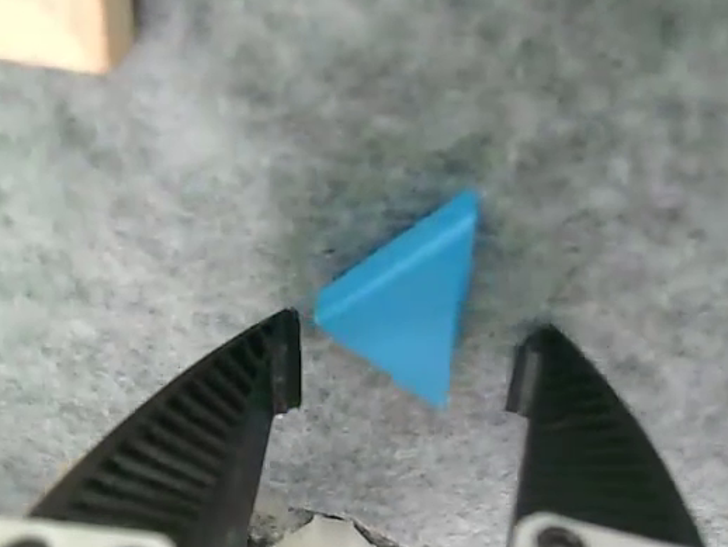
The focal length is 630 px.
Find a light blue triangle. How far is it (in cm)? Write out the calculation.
Position in the image: (408, 297)
Endpoints: (342, 274), (466, 299)
Size in pixels = sqrt((466 - 342)^2 + (299 - 274)^2) = 126 px
Actual size ≈ 2.1 cm
Depth = focal length * actual size / size in pixels = 630 * 2.1 / 126 = 10.5 cm
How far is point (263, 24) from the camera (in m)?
0.086
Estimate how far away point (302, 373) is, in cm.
13.0
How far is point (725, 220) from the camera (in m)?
0.096
